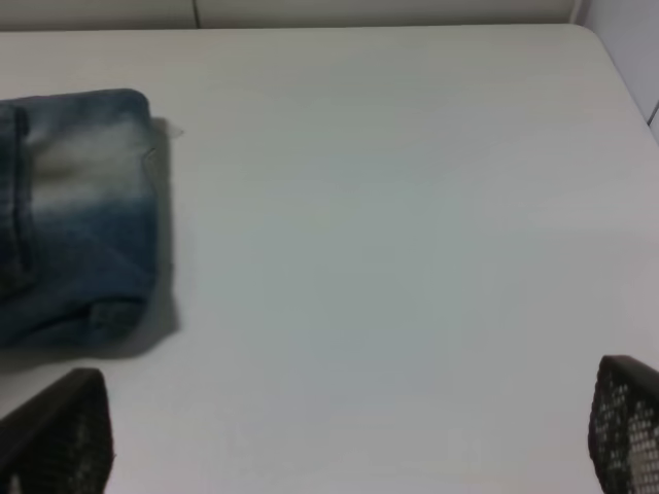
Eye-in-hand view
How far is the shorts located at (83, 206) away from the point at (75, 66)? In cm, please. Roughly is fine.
Straight line: 25 centimeters.
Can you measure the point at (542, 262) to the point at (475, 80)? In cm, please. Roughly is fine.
It comes to 23 centimeters.
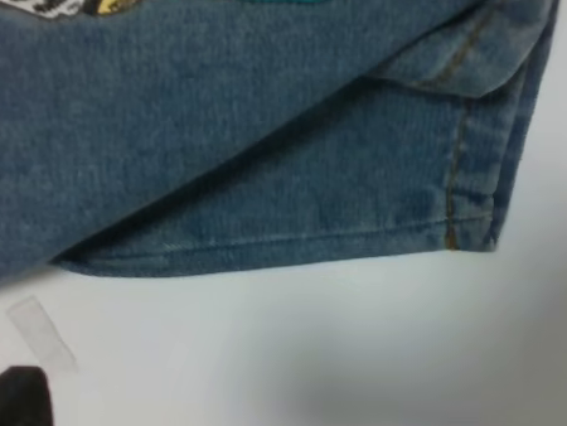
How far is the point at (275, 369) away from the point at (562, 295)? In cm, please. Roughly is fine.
Straight line: 11 centimeters.
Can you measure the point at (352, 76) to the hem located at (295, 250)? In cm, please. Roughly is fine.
It comes to 7 centimeters.
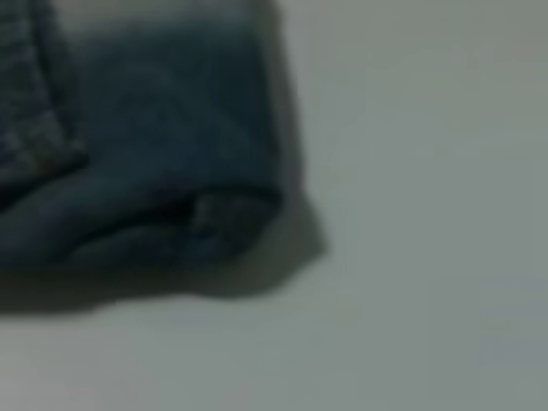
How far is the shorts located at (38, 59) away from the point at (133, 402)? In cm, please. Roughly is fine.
Straight line: 15 centimeters.
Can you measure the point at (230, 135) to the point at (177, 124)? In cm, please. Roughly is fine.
It comes to 2 centimeters.
